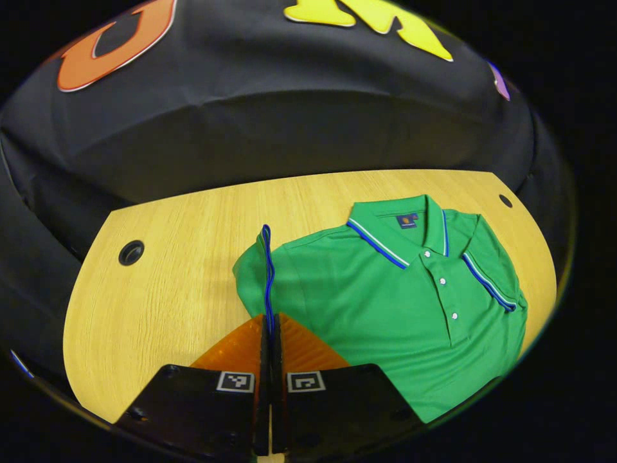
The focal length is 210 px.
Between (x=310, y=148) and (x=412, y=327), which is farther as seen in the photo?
(x=310, y=148)

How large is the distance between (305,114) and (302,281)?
27.1 centimetres

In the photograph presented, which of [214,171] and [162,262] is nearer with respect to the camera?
[162,262]

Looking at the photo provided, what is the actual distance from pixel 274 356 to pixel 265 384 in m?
0.024

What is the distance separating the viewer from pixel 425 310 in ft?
0.607

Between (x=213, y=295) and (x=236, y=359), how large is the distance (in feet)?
0.472

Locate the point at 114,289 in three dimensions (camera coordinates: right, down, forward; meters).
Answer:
(-0.270, 0.095, 0.181)

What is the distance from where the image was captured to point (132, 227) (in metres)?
0.271

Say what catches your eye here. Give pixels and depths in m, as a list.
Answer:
- green short-sleeved polo shirt (405,308): 0.189 m
- light wooden tabletop (167,283): 0.205 m
- collar (411,228): 0.273 m

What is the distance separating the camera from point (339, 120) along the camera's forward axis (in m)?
0.287

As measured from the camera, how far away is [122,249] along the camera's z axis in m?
0.232

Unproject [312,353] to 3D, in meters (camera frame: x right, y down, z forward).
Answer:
(0.005, 0.070, 0.088)

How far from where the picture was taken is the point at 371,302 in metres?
0.198

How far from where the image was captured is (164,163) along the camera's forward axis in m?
0.274

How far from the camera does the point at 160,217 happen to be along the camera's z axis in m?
0.291

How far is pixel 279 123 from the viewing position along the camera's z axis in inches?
10.81

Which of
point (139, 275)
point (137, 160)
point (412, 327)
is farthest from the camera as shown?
point (137, 160)

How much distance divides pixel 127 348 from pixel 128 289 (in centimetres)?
9.8
